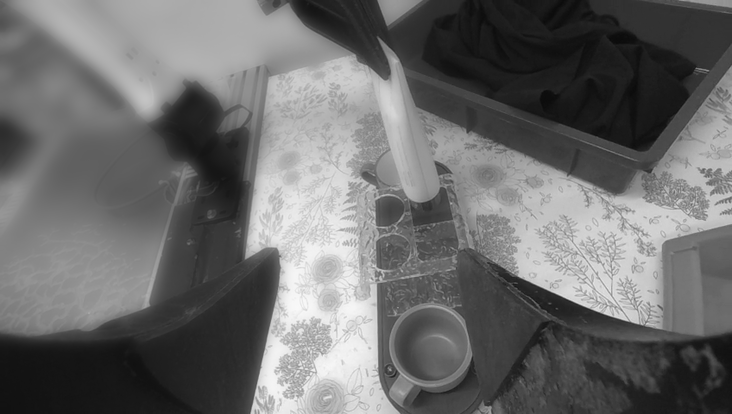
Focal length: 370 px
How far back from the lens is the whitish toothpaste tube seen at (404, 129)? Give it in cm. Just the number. 25
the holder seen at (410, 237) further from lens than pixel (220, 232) no
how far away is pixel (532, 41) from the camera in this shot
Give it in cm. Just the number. 50
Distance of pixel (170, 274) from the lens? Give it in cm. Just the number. 50
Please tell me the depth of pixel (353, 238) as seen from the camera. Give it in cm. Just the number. 47
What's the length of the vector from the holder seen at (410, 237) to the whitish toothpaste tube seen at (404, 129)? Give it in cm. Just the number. 11
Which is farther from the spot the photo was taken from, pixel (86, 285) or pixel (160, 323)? pixel (86, 285)
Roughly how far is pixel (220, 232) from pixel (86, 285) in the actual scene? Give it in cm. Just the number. 21
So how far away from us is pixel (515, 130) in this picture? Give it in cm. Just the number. 46
